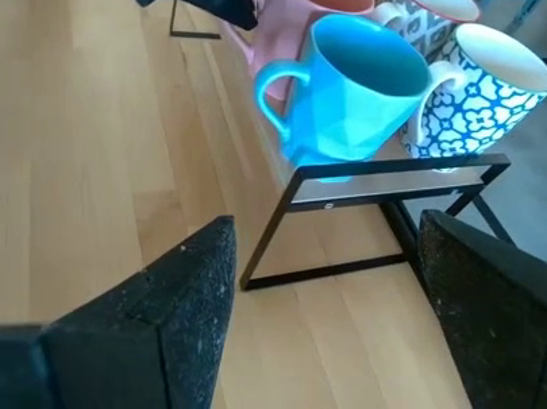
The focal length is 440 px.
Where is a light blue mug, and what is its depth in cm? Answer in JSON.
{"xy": [346, 111], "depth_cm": 27.7}
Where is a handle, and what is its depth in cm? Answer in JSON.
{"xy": [280, 69], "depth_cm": 27.6}
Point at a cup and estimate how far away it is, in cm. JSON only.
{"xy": [423, 6], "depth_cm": 35.0}
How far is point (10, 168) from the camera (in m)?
0.428
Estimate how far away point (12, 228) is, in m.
0.391
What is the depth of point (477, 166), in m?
0.377
